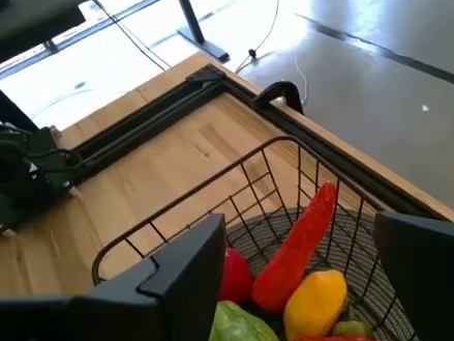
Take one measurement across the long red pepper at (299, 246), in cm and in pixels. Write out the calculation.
Physical size ≈ 13.6 cm
Edge pixels: (261, 306), (336, 190)
Size in the image = sqrt((336 - 261)^2 + (306 - 190)^2) = 138 px
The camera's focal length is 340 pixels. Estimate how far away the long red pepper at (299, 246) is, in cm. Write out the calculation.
Distance from the camera = focal length * physical size / size in the image = 340 * 13.6 / 138 = 33.5 cm
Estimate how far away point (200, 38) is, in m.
2.617
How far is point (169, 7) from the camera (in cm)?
322.2
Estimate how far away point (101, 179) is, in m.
0.545
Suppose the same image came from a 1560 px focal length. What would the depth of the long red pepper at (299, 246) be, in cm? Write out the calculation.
Distance from the camera = focal length * physical size / size in the image = 1560 * 13.6 / 138 = 153.7 cm
